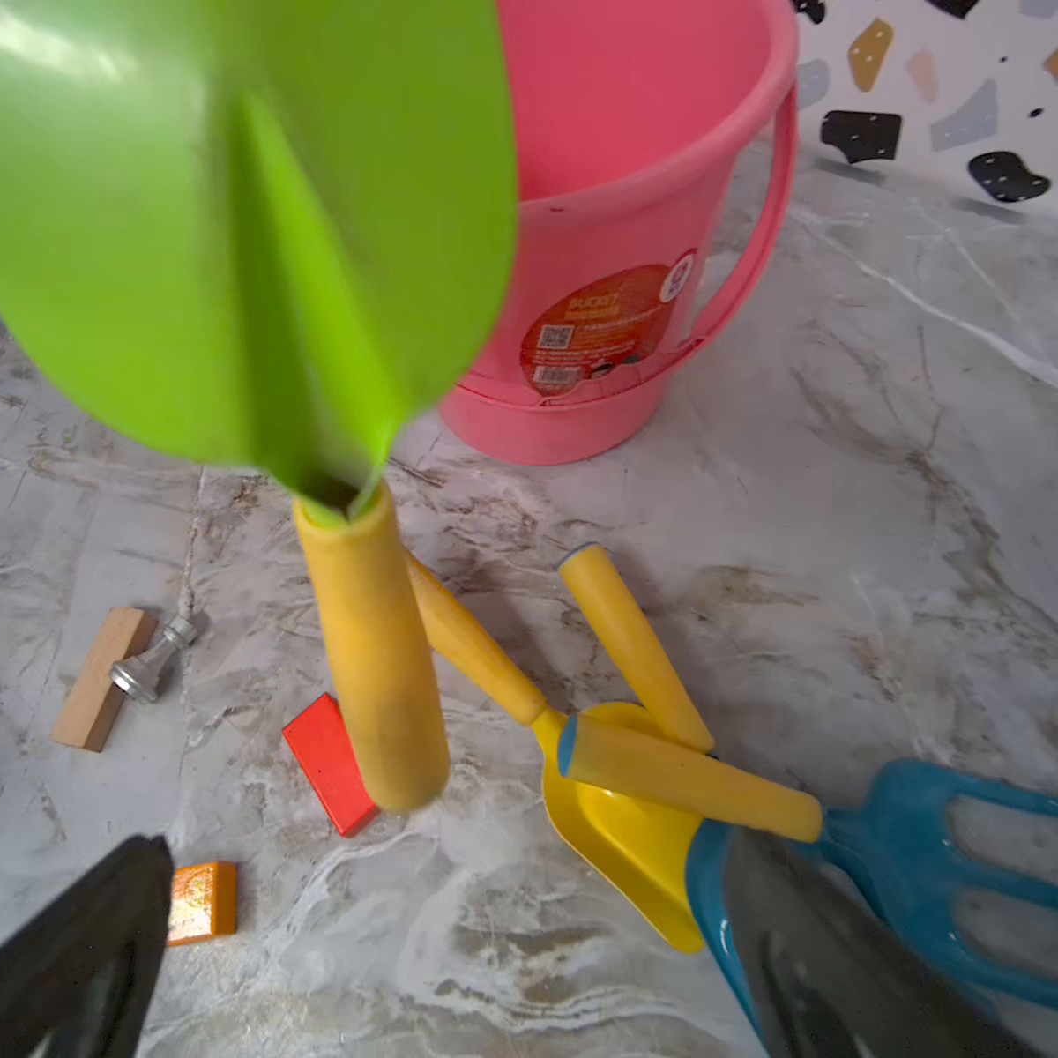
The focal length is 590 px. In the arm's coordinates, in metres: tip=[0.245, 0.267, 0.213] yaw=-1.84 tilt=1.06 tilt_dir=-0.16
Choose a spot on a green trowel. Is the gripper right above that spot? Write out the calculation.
Green trowel: at (227, 182)
Where the gripper would land: (542, 917)
Offset right in the picture: about -0.010 m
Offset up in the picture: about 0.051 m
Picture right, in the arm's axes = (cos(yaw), sin(yaw)) = (cos(-1.84), sin(-1.84)) = (-0.266, -0.964)
Picture up, in the arm's axes = (-sin(yaw), cos(yaw)) = (0.964, -0.266)
Move = offset right * picture right + offset up * picture up = -0.010 * (-0.266, -0.964) + 0.051 * (0.964, -0.266) = (0.052, -0.004) m
Target = tip + move = (0.245, 0.267) + (0.052, -0.004) = (0.297, 0.263) m
Distance to move = sqrt(0.052^2 + (-0.004)^2) = 0.052 m
Lined up (within 0.02 m)? 0.052 >= 0.02, so no
